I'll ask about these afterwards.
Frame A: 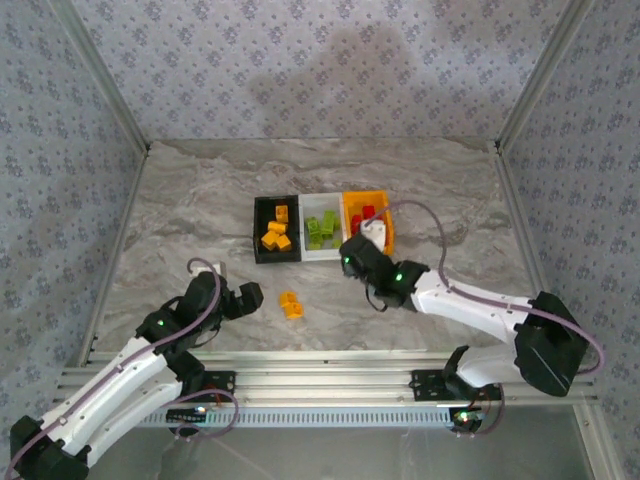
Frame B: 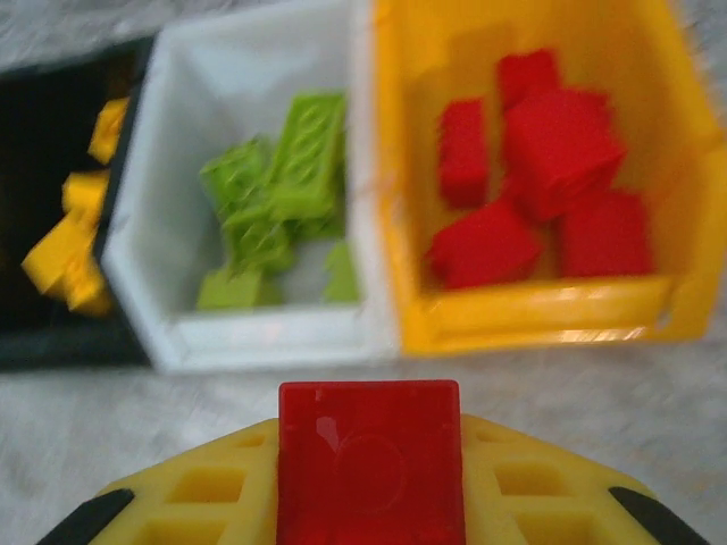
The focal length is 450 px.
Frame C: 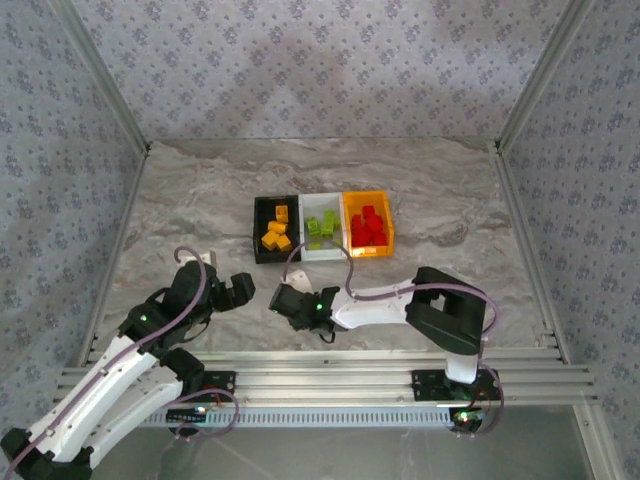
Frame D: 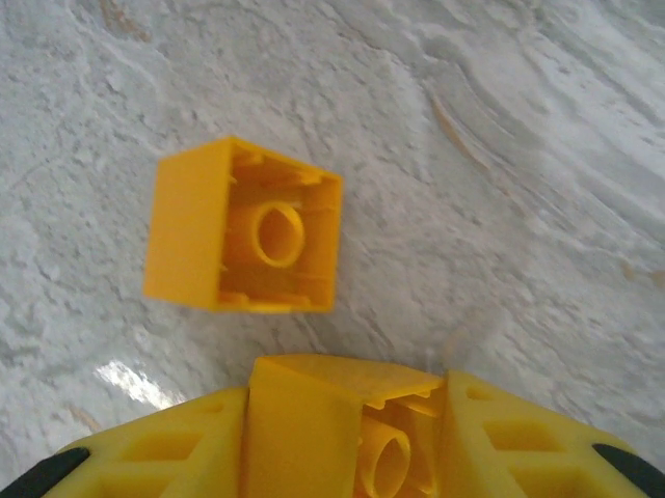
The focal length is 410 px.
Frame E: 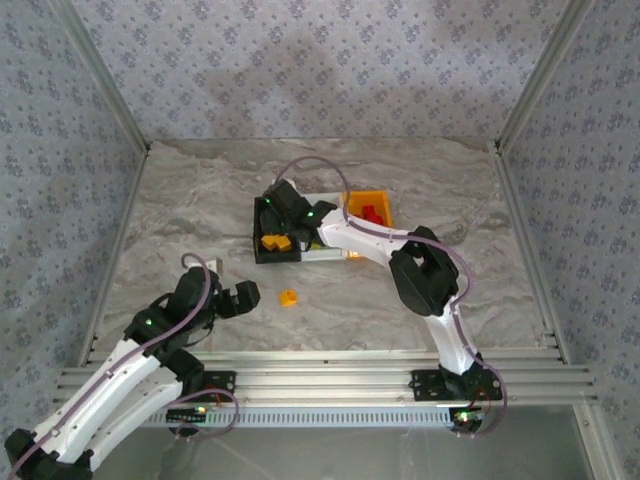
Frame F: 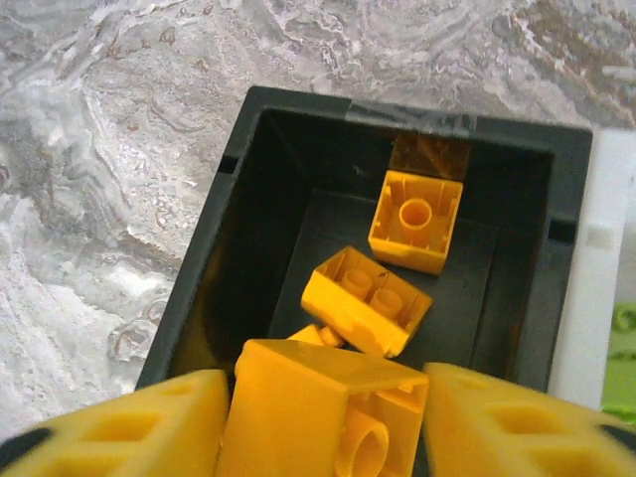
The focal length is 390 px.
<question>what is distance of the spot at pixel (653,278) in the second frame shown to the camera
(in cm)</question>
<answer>From where the picture was taken, the spot at pixel (653,278) in the second frame shown is about 16.8 cm away.</answer>
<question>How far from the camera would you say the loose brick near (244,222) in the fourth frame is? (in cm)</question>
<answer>Seen from the camera, the loose brick near (244,222) in the fourth frame lies at a depth of 8.0 cm.</answer>
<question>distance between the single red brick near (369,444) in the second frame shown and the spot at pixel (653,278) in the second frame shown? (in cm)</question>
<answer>Taking depth into account, the single red brick near (369,444) in the second frame shown and the spot at pixel (653,278) in the second frame shown are 14.9 cm apart.</answer>
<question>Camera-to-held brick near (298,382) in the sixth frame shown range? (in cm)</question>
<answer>The z-distance from the camera to the held brick near (298,382) in the sixth frame shown is 7.3 cm.</answer>
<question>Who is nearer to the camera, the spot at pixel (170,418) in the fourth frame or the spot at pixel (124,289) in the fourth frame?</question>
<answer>Measured from the camera, the closer of the spot at pixel (170,418) in the fourth frame and the spot at pixel (124,289) in the fourth frame is the spot at pixel (170,418) in the fourth frame.</answer>
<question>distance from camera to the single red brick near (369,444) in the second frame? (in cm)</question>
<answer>From where the picture was taken, the single red brick near (369,444) in the second frame is about 7.0 cm away.</answer>
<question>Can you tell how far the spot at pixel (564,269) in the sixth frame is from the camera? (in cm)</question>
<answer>From the lens, the spot at pixel (564,269) in the sixth frame is about 10.8 cm away.</answer>
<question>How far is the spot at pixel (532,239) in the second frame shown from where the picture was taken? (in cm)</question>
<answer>The spot at pixel (532,239) in the second frame shown has a depth from the camera of 19.6 cm.</answer>
